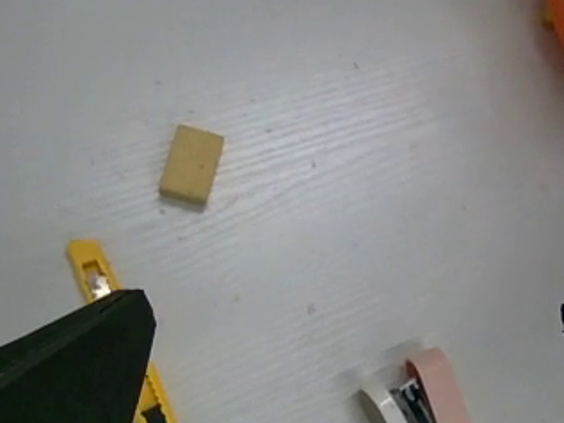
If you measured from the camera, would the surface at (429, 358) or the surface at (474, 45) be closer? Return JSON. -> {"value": "surface at (429, 358)"}
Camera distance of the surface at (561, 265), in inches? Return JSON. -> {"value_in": 14.0}
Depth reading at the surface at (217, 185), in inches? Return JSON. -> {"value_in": 13.4}
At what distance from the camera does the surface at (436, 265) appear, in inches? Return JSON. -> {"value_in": 13.6}
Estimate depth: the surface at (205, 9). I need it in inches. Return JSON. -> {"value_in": 14.2}
